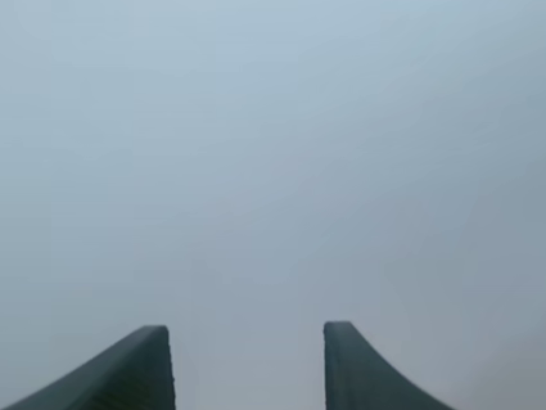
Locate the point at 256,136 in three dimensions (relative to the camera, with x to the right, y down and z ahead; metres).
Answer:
(-0.010, -0.043, 0.324)

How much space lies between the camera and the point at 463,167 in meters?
0.33

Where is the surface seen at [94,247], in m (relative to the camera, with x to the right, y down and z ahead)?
(-0.122, 0.030, 0.350)

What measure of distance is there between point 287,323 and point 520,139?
8.21 inches

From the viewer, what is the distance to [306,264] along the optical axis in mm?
354

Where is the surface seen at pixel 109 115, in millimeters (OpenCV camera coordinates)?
(-101, -55, 321)

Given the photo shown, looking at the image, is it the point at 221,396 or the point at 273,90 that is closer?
the point at 273,90

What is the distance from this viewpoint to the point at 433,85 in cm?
31.3

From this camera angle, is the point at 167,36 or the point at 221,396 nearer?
the point at 167,36

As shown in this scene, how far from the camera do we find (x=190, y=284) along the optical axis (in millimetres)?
359

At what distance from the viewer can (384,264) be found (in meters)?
0.35

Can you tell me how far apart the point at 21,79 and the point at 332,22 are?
0.617 feet

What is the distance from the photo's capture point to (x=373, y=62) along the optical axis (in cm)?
30.9

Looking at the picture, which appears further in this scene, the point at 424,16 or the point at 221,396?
the point at 221,396

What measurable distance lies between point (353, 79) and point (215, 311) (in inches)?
7.49

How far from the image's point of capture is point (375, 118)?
1.048 ft

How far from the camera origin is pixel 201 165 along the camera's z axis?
330 millimetres

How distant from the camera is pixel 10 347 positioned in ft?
1.25

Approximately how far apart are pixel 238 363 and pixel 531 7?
31.7cm

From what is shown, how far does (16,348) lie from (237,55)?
0.27 meters

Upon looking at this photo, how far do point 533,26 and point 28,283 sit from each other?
0.38m
